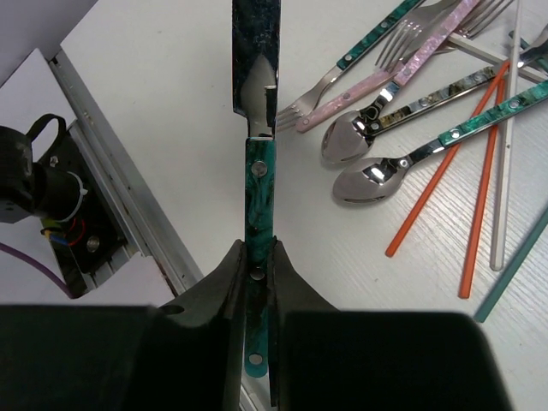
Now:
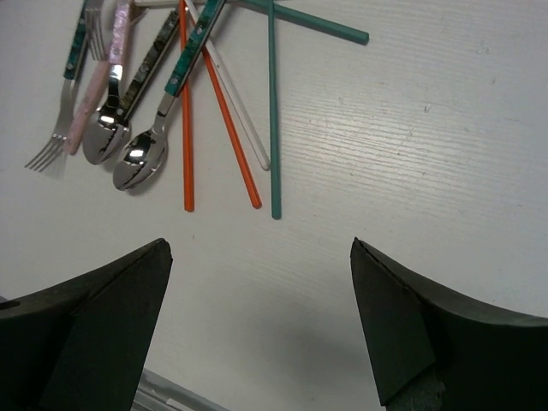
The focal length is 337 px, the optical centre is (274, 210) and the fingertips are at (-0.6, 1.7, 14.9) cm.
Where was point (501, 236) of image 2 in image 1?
out of view
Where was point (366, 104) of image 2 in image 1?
out of view
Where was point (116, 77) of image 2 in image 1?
[388, 93]
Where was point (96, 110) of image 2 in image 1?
[347, 110]
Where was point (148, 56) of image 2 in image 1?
[436, 94]
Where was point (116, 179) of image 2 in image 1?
[337, 185]
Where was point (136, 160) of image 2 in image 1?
[376, 179]
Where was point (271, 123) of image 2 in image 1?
[531, 234]
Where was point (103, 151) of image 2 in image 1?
[346, 153]
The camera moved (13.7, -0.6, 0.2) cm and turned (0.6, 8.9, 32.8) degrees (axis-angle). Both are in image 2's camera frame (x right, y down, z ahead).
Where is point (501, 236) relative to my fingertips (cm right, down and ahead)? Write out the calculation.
In image 1: out of view, so can't triangulate
Depth by eye ≈ 23.4 cm
Right of the camera ≈ 16.0 cm
Down from the camera ≈ 1.8 cm
From the fingertips = (right, down, depth) - fingertips = (16.0, 1.8, 23.4) - (-0.6, 1.7, 14.9) = (16.6, 0.1, 8.5) cm
Between the fingers? no
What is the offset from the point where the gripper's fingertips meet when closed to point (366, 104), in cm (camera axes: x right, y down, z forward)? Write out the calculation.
In image 1: out of view, so can't triangulate
Depth by eye ≈ 26.2 cm
Right of the camera ≈ 7.3 cm
Down from the camera ≈ -8.4 cm
From the fingertips = (right, down, depth) - fingertips = (7.3, -8.4, 26.2) - (-0.6, 1.7, 14.9) = (7.9, -10.1, 11.3) cm
Between the fingers? no
